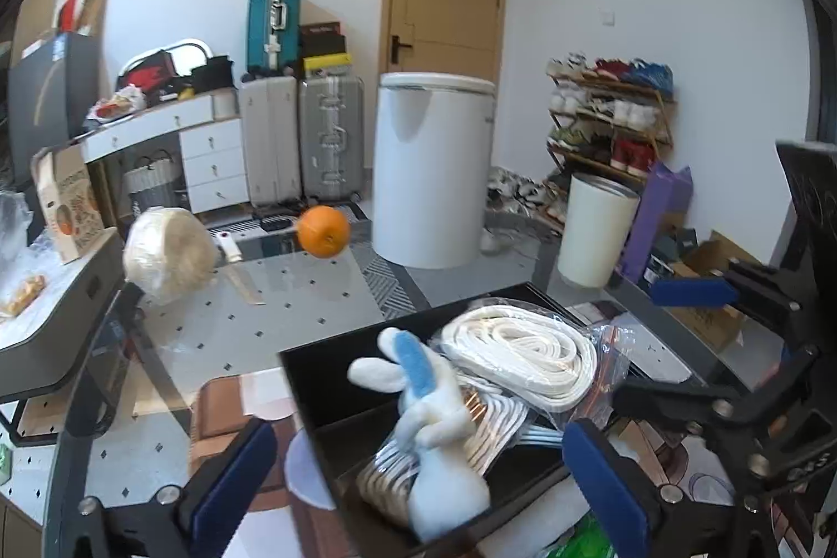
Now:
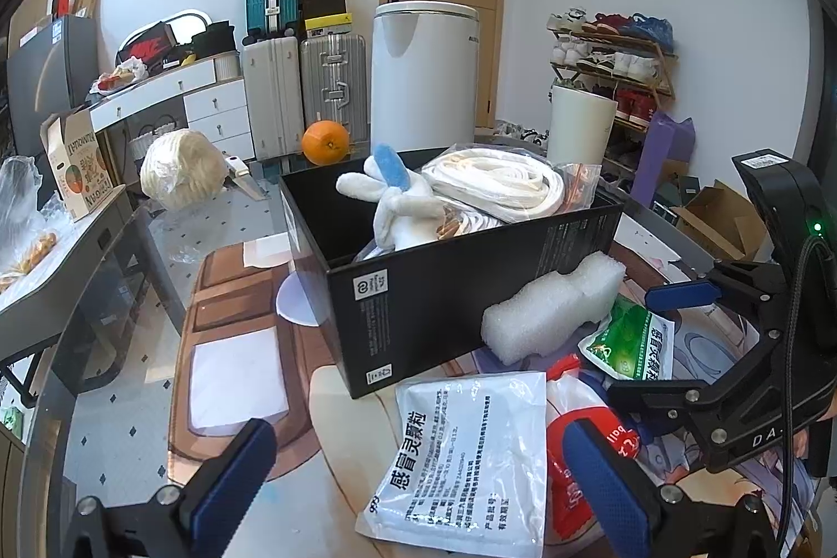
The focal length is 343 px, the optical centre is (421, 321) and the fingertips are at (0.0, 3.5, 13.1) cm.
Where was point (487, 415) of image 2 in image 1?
out of view
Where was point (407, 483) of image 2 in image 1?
out of view
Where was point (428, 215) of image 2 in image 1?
[458, 437]
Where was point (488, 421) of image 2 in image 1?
out of view
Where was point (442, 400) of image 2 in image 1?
out of view
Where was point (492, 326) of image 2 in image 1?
[515, 535]
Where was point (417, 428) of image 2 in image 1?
out of view
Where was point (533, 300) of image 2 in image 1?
[558, 504]
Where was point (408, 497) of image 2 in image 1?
out of view
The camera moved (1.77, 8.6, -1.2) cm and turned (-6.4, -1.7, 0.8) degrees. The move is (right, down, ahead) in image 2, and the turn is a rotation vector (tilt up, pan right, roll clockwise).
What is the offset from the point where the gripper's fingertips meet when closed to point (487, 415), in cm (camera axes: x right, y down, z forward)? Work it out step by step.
Same point in image 1: out of view, so can't triangulate
Depth by eye ≈ 13.4 cm
Right of the camera ≈ 2.7 cm
Down from the camera ≈ 3.8 cm
Offset = (right, down, depth) - fingertips = (2.7, 3.8, 13.4) - (0.0, 3.5, 13.1) = (2.7, 0.3, 0.3) cm
Between the fingers? maybe
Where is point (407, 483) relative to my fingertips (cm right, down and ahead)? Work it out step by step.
Same point in image 1: out of view, so can't triangulate
Depth by eye ≈ 11.7 cm
Right of the camera ≈ -0.5 cm
Down from the camera ≈ 6.0 cm
Offset = (right, down, depth) - fingertips = (-0.5, 6.0, 11.7) - (0.0, 3.5, 13.1) = (-0.5, 2.5, -1.4) cm
Between the fingers? no
